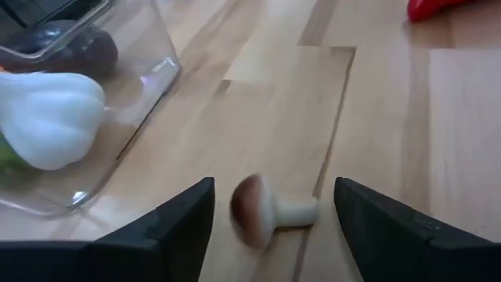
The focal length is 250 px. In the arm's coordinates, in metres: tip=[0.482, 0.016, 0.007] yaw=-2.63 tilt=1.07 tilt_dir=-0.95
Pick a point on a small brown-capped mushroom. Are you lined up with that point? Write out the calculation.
Small brown-capped mushroom: pixel (269, 215)
Where the gripper would land if it went straight down: (277, 191)
Gap right in the image ≈ -0.001 m
Gap up in the image ≈ -0.017 m
Image right, in the arm's axes = (cos(yaw), sin(yaw)) = (cos(-2.63), sin(-2.63)) = (-0.872, -0.490)
Image up, in the arm's axes = (-sin(yaw), cos(yaw)) = (0.490, -0.872)
Move = gap right × image right + gap up × image up = -0.001 × (-0.872, -0.490) + (-0.017) × (0.490, -0.872) = (-0.007, 0.015) m
Goal = tip + move = (0.482, 0.016) + (-0.007, 0.015) = (0.475, 0.031) m
Distance to move = √((-0.007)² + 0.015²) = 0.017 m
Lined up (within 0.02 m)? 0.017 < 0.02, so yes
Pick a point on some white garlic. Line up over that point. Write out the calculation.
White garlic: pixel (47, 117)
Where the gripper would land if it went straight down: (277, 191)
Gap right in the image ≈ -0.125 m
Gap up in the image ≈ 0.047 m
Image right, in the arm's axes = (cos(yaw), sin(yaw)) = (cos(-2.63), sin(-2.63)) = (-0.872, -0.490)
Image up, in the arm's axes = (-sin(yaw), cos(yaw)) = (0.490, -0.872)
Move = gap right × image right + gap up × image up = -0.125 × (-0.872, -0.490) + 0.047 × (0.490, -0.872) = (0.132, 0.020) m
Goal = tip + move = (0.482, 0.016) + (0.132, 0.020) = (0.614, 0.036) m
Distance to move = √(0.132² + 0.020²) = 0.134 m
Lined up to begin with (within 0.02 m)? 0.134 ≥ 0.02, so no
